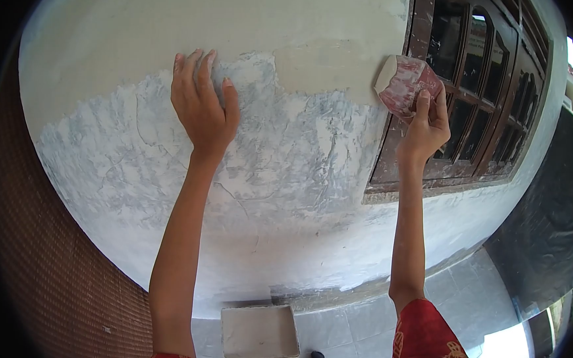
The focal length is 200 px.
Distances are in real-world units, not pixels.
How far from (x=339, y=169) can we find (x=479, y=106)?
1.581ft

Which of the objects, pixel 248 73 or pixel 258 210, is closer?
pixel 248 73

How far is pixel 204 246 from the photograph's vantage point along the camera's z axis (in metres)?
0.518

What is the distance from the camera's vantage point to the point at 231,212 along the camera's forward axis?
42.9 cm

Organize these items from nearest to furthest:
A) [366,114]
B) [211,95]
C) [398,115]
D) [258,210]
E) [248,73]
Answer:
1. [211,95]
2. [248,73]
3. [398,115]
4. [366,114]
5. [258,210]

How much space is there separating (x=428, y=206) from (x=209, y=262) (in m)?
0.731

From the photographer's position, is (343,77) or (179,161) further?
(179,161)

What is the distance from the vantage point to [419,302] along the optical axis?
9.00 inches

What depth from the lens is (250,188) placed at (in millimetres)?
390

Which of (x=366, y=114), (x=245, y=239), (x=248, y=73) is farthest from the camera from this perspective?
(x=245, y=239)

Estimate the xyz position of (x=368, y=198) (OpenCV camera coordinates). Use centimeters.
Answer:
(20.8, 5.0, 48.2)

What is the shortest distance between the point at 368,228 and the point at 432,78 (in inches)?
17.36

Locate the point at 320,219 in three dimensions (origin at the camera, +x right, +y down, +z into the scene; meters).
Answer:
(0.081, 0.099, 0.477)

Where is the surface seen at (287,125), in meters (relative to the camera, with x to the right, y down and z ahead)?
(0.002, -0.085, 0.315)

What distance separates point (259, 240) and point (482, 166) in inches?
33.84

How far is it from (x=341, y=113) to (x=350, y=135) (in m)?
0.050

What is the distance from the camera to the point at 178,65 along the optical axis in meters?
0.204

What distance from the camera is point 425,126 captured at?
227 mm

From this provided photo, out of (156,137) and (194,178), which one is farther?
(156,137)

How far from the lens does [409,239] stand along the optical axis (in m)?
0.271

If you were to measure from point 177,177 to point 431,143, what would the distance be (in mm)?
439

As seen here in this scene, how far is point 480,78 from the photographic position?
298mm

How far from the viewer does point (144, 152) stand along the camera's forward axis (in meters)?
0.303
